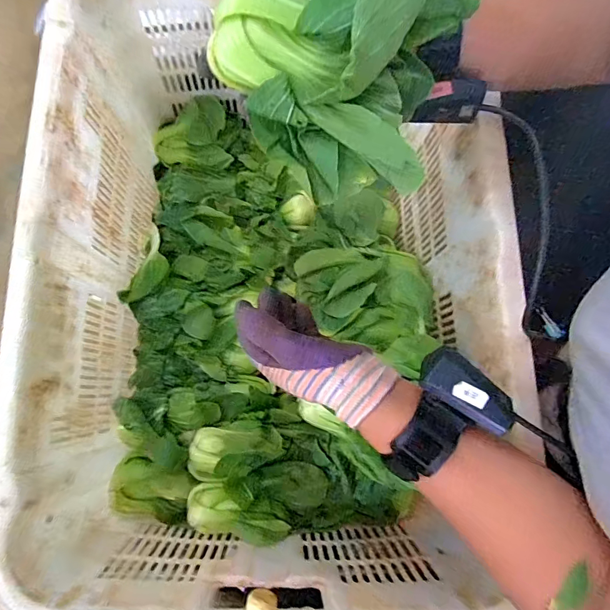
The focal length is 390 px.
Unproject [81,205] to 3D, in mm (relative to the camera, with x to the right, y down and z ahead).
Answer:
(-260, -115, 443)

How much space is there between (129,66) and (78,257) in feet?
0.941

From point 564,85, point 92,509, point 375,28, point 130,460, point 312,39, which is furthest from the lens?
point 130,460

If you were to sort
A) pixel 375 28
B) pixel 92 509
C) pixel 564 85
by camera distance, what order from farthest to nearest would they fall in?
pixel 92 509
pixel 564 85
pixel 375 28

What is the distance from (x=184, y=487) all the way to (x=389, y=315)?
0.344m

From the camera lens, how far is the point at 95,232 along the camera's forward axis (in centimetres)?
48.0

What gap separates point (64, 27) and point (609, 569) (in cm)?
65.2

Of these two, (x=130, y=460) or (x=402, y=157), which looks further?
(x=130, y=460)

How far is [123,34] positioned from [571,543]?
0.691m

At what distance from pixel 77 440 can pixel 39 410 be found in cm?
8.9

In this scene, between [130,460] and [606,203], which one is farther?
[130,460]

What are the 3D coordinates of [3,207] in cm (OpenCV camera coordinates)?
(-56.8, -18.4, 70.8)

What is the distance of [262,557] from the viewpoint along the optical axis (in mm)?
418

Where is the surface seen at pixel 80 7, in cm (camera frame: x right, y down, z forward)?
(-25.2, -33.2, 43.0)

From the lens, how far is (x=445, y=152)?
49.3cm

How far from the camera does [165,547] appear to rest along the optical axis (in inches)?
16.98

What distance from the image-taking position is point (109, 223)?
516mm

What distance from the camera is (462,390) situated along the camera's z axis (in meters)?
0.290

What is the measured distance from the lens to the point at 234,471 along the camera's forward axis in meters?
0.438

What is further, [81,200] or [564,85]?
[81,200]

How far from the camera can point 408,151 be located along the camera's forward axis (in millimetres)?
281

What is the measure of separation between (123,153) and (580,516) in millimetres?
636

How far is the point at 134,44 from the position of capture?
1.706 feet
